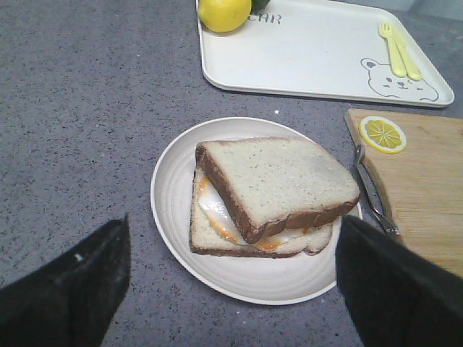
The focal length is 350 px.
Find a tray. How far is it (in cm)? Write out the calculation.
Pixel: (317, 48)
Opposite edges: (199, 39), (426, 57)
Span in pixels = sqrt((426 - 199)^2 + (57 - 39)^2) = 228 px
True span ≈ 37.0 cm
Distance = focal length * true span / span in pixels = 350 * 37.0 / 228 = 56.8 cm
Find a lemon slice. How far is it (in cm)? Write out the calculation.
Pixel: (380, 133)
Opposite edges: (359, 123), (405, 145)
Span in pixels = sqrt((405 - 359)^2 + (145 - 123)^2) = 51 px
True span ≈ 5.8 cm
Distance = focal length * true span / span in pixels = 350 * 5.8 / 51 = 39.8 cm
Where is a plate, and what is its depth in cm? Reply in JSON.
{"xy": [298, 278], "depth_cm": 30.3}
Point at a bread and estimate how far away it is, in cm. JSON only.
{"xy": [277, 183], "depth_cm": 30.6}
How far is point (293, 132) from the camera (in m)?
0.383
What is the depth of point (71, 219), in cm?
30.1
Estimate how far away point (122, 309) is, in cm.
26.5
